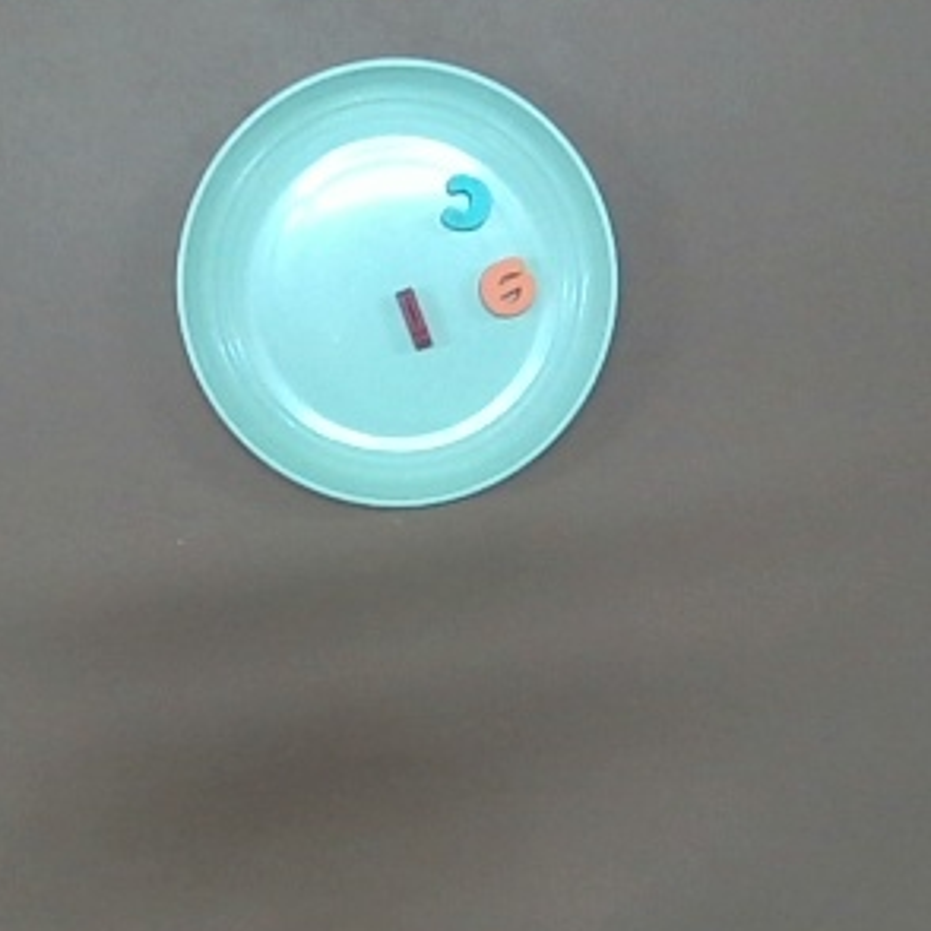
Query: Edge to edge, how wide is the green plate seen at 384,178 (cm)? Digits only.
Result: 19.7
